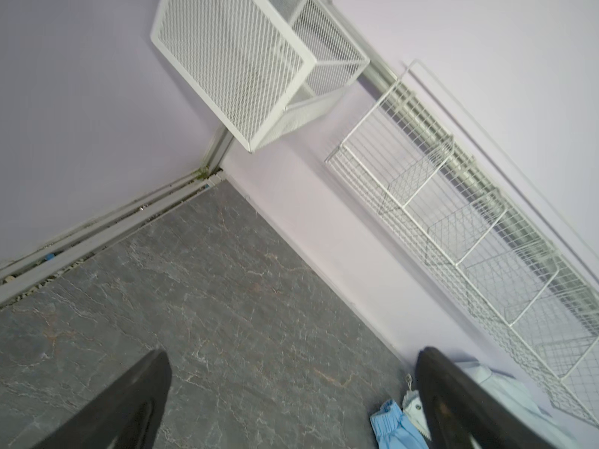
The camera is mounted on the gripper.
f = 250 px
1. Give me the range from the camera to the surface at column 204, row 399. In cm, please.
36.0 centimetres
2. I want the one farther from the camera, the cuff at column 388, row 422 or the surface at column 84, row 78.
The cuff at column 388, row 422
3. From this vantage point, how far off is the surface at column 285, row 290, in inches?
21.9 inches
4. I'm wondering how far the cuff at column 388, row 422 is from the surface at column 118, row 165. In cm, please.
64.1 centimetres
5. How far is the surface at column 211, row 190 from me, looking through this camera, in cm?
57.1 centimetres
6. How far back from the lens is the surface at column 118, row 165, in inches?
15.1 inches
